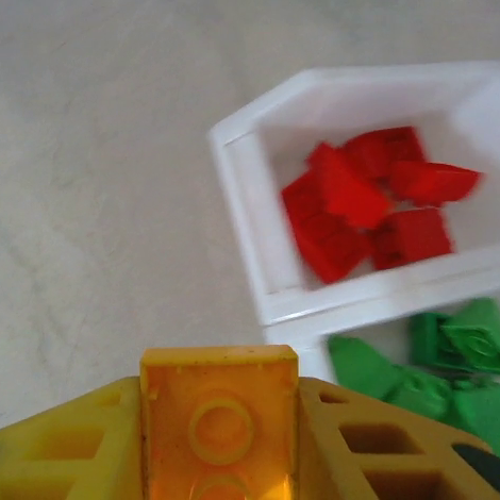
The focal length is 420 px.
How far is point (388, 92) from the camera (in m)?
0.235
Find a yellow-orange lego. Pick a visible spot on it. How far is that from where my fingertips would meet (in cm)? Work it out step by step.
Where the fingertips would meet: at (221, 403), depth ≈ 9.3 cm
Yellow-orange lego: at (218, 404), depth ≈ 8.0 cm
Forward = object depth - fingertip depth = 8.0 - 9.3 = -1.3 cm
Right of the fingertips ≈ -0.1 cm
Down from the fingertips ≈ -0.5 cm
Total distance = √(forward² + right² + down²) = √((-1.3)² + (-0.1)² + (-0.5)²) = 1.4 cm
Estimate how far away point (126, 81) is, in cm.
27.8
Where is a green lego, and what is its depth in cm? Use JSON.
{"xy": [479, 330], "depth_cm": 23.1}
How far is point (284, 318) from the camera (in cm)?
20.8
